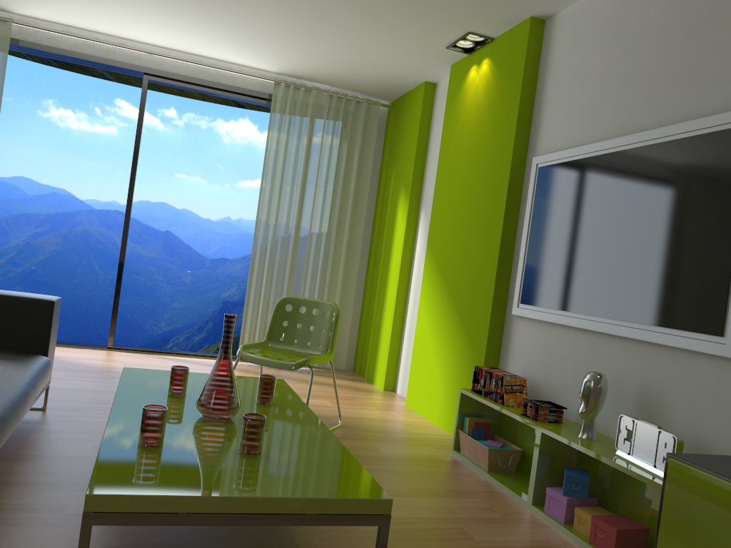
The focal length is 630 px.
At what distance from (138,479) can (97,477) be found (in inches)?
4.1

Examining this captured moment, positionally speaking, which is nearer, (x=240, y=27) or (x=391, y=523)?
(x=391, y=523)

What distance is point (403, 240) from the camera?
5.34 meters

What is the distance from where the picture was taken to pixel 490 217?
3969 mm

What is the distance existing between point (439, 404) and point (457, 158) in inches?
68.3

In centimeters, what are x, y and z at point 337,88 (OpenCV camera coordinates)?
(-26, -173, 589)

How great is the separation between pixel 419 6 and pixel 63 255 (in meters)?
9.01

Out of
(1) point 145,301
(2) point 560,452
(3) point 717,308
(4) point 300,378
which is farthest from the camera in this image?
(1) point 145,301

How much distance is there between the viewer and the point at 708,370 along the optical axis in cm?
242

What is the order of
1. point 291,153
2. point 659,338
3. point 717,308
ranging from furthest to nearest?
point 291,153, point 659,338, point 717,308

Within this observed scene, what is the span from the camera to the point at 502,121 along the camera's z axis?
13.0 feet

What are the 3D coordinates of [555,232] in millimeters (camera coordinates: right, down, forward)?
(1026, -225, 3414)

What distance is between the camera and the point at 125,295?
11.3 meters

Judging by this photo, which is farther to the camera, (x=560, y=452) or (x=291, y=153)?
(x=291, y=153)

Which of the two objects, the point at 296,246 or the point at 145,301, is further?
the point at 145,301

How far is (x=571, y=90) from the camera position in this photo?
11.5 feet

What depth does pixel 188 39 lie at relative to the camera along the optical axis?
508cm

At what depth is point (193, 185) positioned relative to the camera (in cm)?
1161

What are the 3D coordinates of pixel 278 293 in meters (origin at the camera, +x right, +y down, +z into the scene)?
(-0.80, 0.18, 5.81)

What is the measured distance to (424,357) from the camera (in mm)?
4643

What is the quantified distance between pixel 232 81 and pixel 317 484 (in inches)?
183

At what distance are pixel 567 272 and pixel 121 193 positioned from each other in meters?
9.69

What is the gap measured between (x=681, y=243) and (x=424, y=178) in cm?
296
